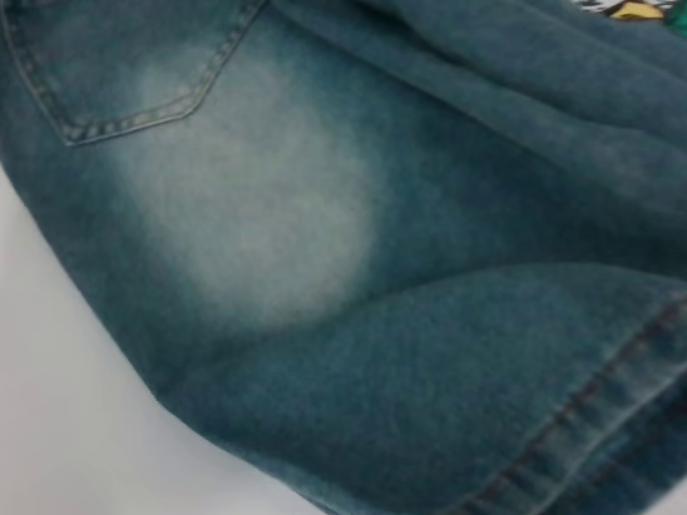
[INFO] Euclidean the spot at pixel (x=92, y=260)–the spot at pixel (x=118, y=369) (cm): 5.4
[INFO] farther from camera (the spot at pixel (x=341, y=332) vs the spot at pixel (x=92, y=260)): spot at pixel (x=92, y=260)
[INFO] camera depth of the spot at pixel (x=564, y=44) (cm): 26.9
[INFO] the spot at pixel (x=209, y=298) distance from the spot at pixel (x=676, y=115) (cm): 18.1
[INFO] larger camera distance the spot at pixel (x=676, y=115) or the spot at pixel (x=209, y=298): spot at pixel (x=209, y=298)
